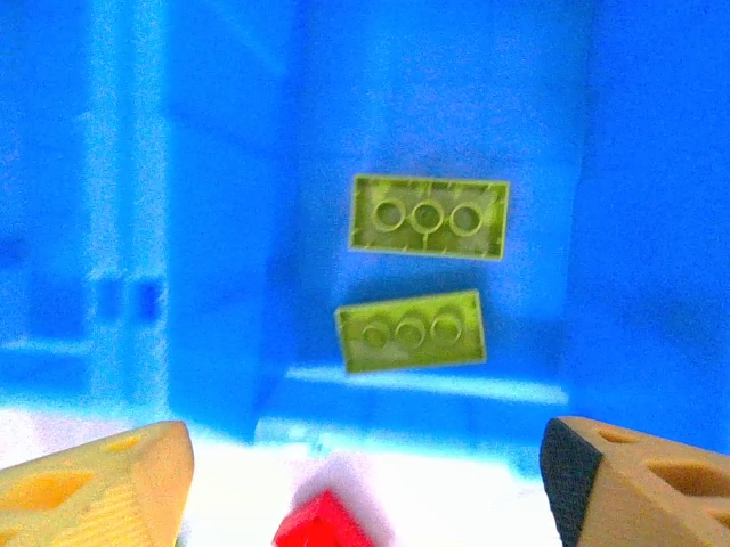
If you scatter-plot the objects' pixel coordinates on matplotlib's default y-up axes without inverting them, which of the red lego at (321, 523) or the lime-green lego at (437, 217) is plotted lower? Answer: The lime-green lego
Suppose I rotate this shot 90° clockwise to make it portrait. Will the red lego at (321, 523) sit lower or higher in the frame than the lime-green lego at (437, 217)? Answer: Higher
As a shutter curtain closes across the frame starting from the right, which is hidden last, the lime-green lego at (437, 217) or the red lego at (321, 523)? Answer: The red lego
